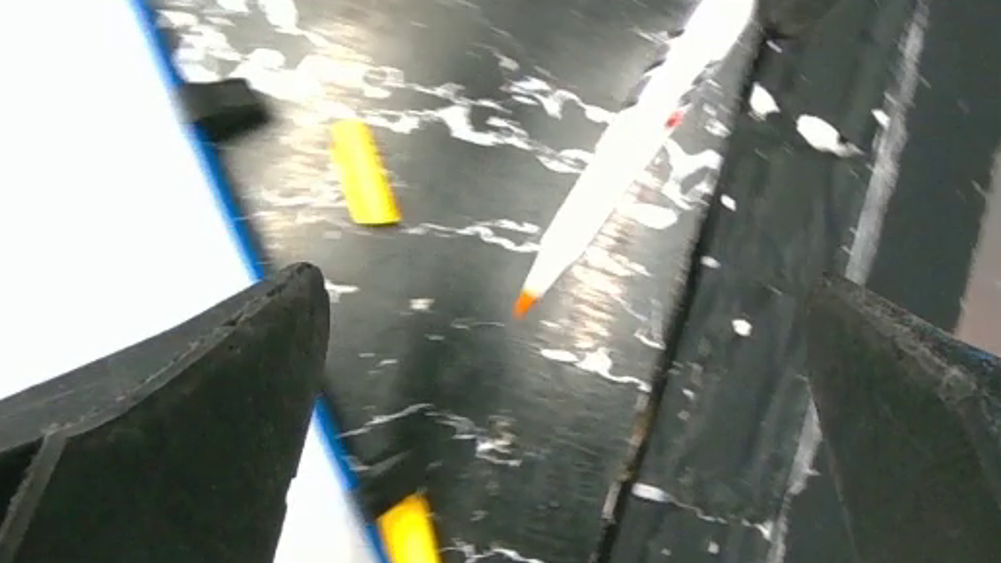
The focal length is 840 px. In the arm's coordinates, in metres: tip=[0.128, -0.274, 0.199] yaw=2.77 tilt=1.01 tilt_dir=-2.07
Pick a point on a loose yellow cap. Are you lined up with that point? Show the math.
Loose yellow cap: at (367, 175)
Going straight down, the gripper lands at: (473, 281)
Error right in the image ≈ -0.041 m
Error up in the image ≈ 0.040 m
Image right, in the arm's axes = (cos(yaw), sin(yaw)) = (cos(2.77), sin(2.77)) = (-0.932, 0.363)
Image up, in the arm's axes = (-sin(yaw), cos(yaw)) = (-0.363, -0.932)
Move = error right × image right + error up × image up = -0.041 × (-0.932, 0.363) + 0.040 × (-0.363, -0.932) = (0.024, -0.052) m
New position = tip + move = (0.128, -0.274) + (0.024, -0.052) = (0.152, -0.326) m
Length of the move = √(0.024² + (-0.052)²) = 0.057 m
Lined up (within 0.02 m)? 0.057 ≥ 0.02, so no
